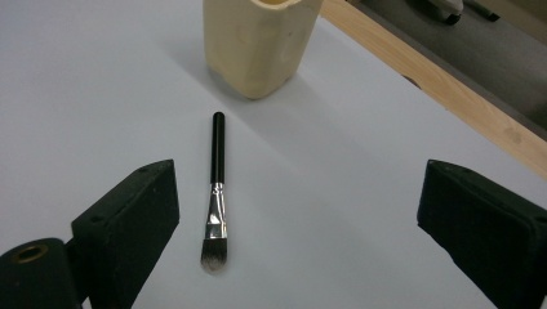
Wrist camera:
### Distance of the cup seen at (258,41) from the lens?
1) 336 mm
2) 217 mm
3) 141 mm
2

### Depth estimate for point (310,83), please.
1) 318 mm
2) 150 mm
1

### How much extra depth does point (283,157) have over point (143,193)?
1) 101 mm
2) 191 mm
2

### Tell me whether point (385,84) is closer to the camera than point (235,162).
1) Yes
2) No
2

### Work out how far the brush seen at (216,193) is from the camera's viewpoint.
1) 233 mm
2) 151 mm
1

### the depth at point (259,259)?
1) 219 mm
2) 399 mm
1

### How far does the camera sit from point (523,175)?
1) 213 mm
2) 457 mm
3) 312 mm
3

